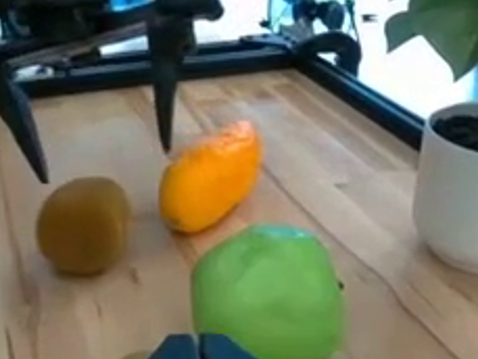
[INFO] distance from camera to the kiwi at (82, 222): 42.2 cm.
[INFO] the kiwi at (82, 222) width, estimated: 5.9 cm.
